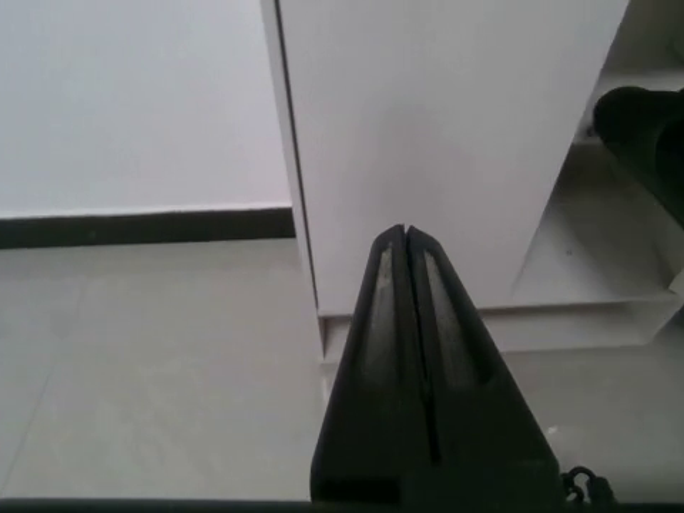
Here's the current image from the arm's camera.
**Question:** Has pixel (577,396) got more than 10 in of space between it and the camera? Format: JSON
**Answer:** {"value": true}

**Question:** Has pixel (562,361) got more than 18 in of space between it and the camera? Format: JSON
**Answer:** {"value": true}

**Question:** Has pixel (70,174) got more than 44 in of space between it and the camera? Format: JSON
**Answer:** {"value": false}

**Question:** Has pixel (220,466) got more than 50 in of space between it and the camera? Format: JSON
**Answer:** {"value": false}

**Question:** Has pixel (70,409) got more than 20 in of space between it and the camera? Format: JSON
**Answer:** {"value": true}

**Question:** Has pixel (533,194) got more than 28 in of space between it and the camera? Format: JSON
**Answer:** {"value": false}

